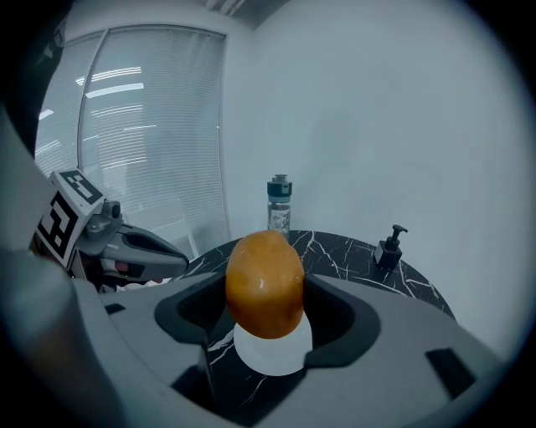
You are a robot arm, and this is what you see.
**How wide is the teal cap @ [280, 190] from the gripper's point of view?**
6.5 cm

